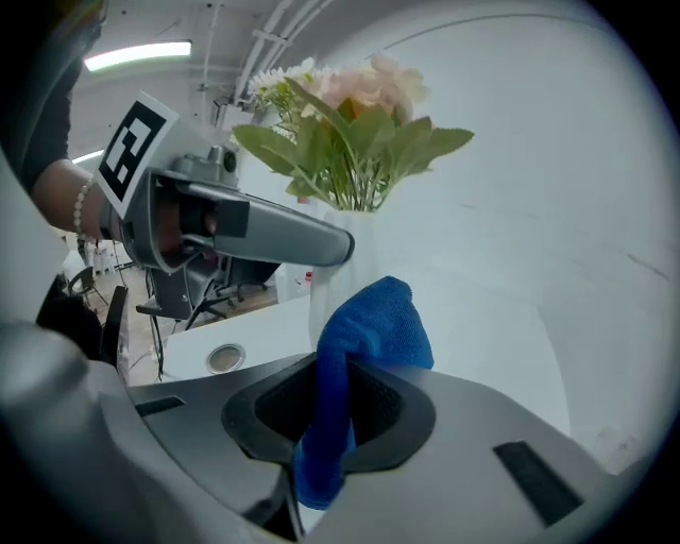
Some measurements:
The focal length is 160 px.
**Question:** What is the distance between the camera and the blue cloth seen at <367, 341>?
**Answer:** Approx. 97 mm.

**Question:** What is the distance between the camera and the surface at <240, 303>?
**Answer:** Approx. 1870 mm.

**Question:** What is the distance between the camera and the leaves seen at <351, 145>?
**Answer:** Approx. 95 mm.

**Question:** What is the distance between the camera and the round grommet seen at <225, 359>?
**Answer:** Approx. 222 mm.

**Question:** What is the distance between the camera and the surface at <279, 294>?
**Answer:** Approx. 1662 mm.

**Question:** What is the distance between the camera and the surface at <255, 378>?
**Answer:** Approx. 62 mm.

